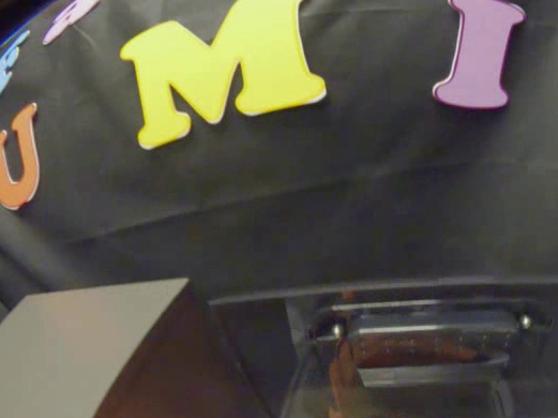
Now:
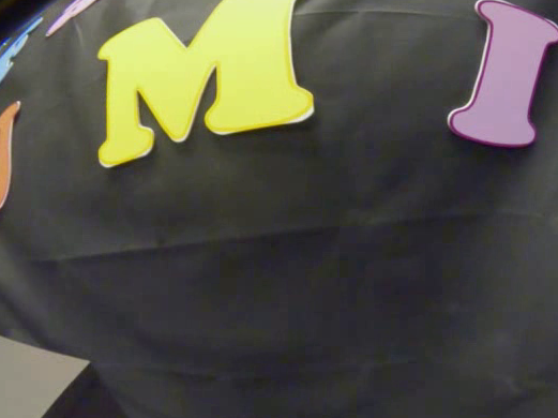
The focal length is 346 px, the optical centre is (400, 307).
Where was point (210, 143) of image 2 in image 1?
[240, 122]
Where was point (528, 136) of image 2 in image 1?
[502, 100]
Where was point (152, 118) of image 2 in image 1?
[187, 105]
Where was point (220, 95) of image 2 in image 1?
[246, 84]
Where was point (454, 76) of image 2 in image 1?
[437, 58]
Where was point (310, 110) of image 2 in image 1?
[323, 92]
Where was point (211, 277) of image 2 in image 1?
[248, 230]
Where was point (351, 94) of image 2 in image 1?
[354, 78]
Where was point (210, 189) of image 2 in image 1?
[244, 158]
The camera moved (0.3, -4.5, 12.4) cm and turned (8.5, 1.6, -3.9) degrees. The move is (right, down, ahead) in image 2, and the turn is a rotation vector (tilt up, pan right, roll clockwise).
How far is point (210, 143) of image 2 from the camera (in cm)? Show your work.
Same point in image 1: (240, 122)
Lens distortion: too large to triangulate
Depth by eye ≈ 37.3 cm
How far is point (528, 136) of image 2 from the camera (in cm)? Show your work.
Same point in image 1: (502, 100)
Lens distortion: too large to triangulate
Depth by eye ≈ 41.6 cm
